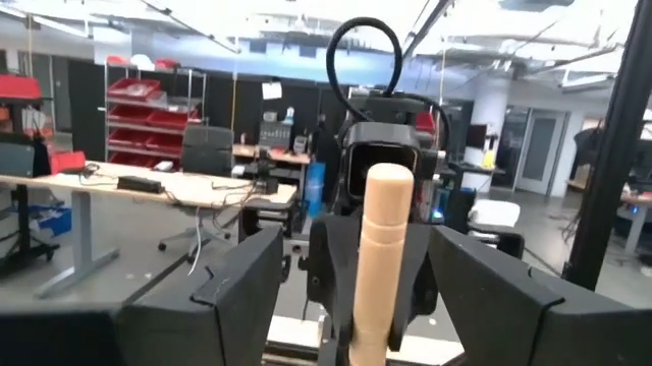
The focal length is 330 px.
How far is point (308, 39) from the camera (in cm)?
521.9
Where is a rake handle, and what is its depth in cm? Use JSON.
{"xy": [378, 254], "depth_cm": 12.3}
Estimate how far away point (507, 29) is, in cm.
436.5
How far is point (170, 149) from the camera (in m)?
4.563
